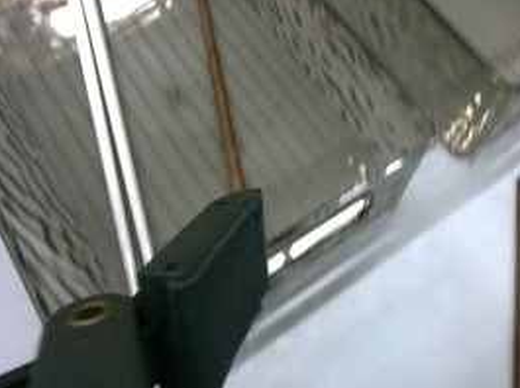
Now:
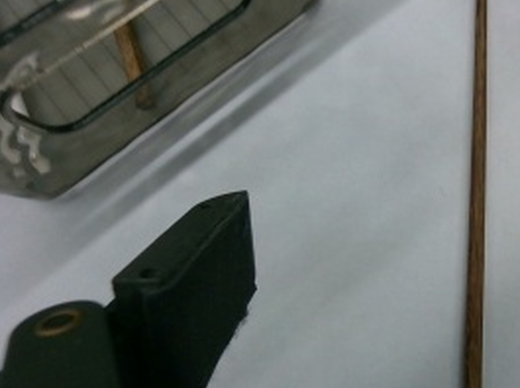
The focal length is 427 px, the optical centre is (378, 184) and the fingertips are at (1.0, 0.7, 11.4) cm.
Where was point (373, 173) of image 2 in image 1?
[436, 349]
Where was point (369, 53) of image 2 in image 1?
[435, 246]
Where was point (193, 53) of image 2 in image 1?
[313, 254]
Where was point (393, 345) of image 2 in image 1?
out of view
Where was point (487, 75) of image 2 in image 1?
out of view
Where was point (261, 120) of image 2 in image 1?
[347, 296]
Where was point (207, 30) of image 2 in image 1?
[331, 236]
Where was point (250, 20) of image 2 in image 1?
[359, 224]
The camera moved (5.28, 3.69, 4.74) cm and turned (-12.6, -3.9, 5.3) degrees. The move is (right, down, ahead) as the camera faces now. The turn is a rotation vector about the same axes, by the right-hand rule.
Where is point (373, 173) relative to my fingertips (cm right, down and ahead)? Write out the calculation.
Same point in image 1: (436, 349)
Lens distortion: small
Corrected for the turn = (436, 349) rotated by (12.6, 3.9, -5.3) degrees = (472, 242)
Shift in x = 472 - 373 = 99 px
Pixels from centre = 472 - 378 = 94 px
Depth = (focal length × move right - pixels from centre × move ahead) / shift = (427 × 5.28 - 94 × 4.74) / 99 = (2254.56 - 445.56) / 99 = 1809 / 99 = 18.3 cm
Right of the camera = (x - centre x) × depth / focal length = (373 - 378) × 18.3 / 427 = -0.2 cm
Down from the camera = (y - centre y) × depth / focal length = (173 - 184) × 18.3 / 427 = -0.5 cm
Offset = (right, down, depth) - fingertips = (-0.2, -0.5, 18.3) - (1.0, 0.7, 11.4) = (-1.2, -1.2, 6.9) cm
Would closing now pinch that exact spot? no
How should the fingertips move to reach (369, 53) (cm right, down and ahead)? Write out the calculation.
Same point in image 1: (435, 246)
Lens distortion: small
Corrected for the turn = (435, 246) rotated by (12.6, 3.9, -5.3) degrees = (466, 145)
Shift in x = 466 - 369 = 97 px
Pixels from centre = 466 - 378 = 88 px
Depth = (focal length × move right - pixels from centre × move ahead) / shift = (427 × 5.28 - 88 × 4.74) / 97 = (2254.56 - 417.12) / 97 = 1837.44 / 97 = 18.9 cm
Right of the camera = (x - centre x) × depth / focal length = (369 - 378) × 18.9 / 427 = -0.4 cm
Down from the camera = (y - centre y) × depth / focal length = (53 - 184) × 18.9 / 427 = -5.8 cm
Offset = (right, down, depth) - fingertips = (-0.4, -5.8, 18.9) - (1.0, 0.7, 11.4) = (-1.4, -6.5, 7.5) cm
Would closing now pinch that exact spot? no
